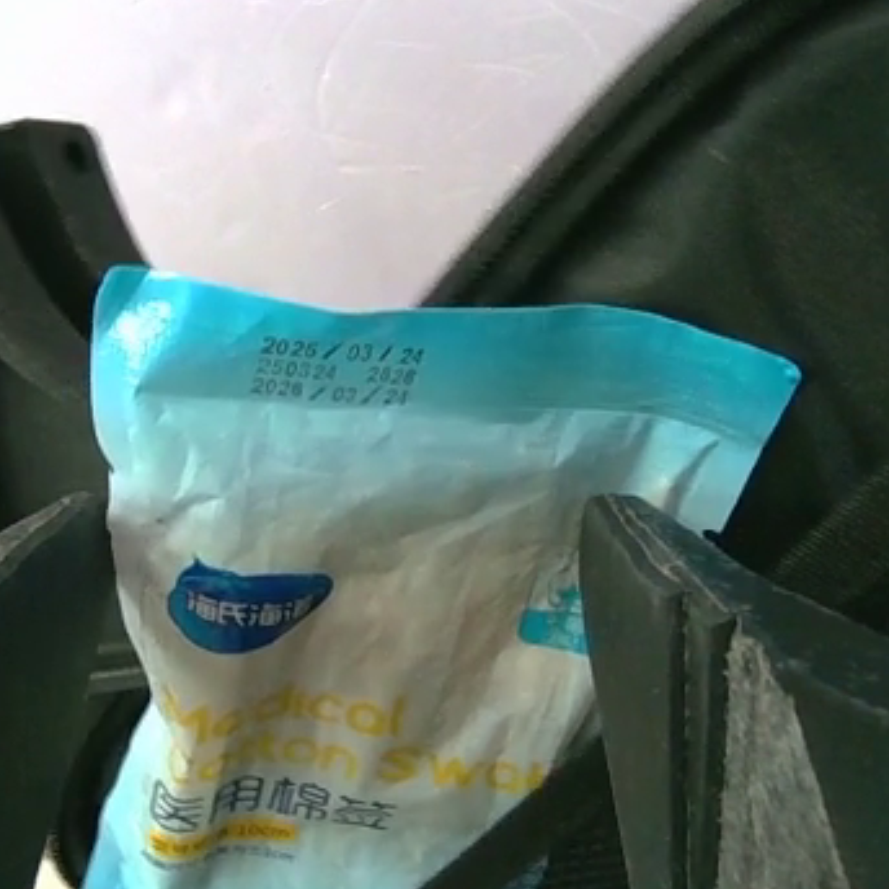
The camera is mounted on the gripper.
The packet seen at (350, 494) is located 1.5 centimetres from the end effector's fingertips.
